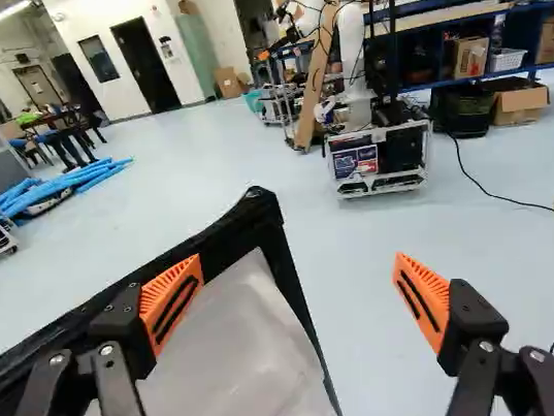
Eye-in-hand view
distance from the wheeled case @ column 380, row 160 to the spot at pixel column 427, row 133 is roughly 0.3 m
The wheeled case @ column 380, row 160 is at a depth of 1.4 m.
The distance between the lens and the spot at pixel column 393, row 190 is 1.4 m.
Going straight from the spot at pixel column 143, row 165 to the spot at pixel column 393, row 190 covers 3.1 m.
